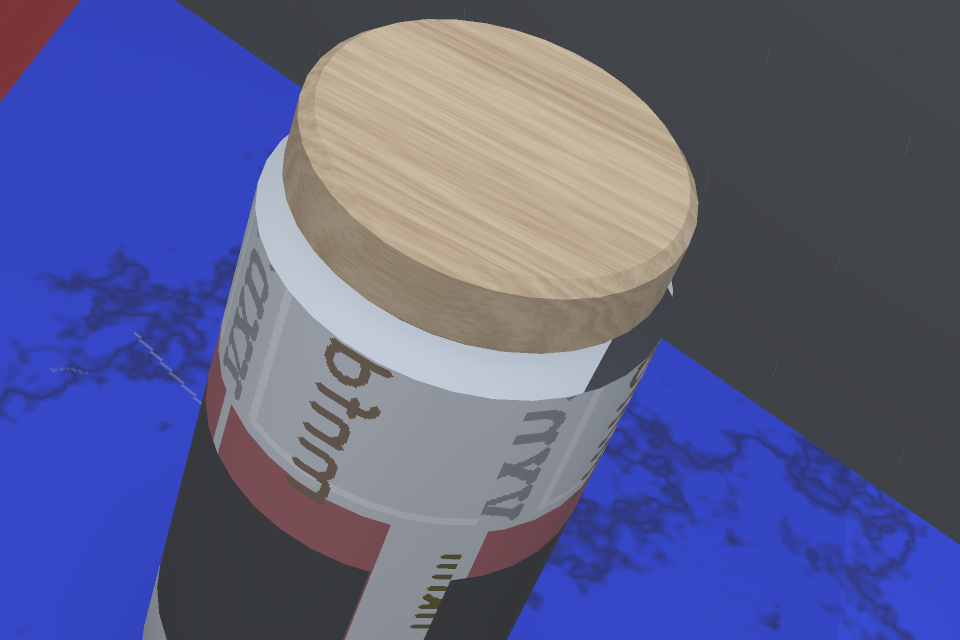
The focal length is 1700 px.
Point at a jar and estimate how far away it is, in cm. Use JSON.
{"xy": [423, 341], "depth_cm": 24.0}
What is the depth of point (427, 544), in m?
0.26
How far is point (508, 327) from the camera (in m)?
0.23
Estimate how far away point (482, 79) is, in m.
0.26
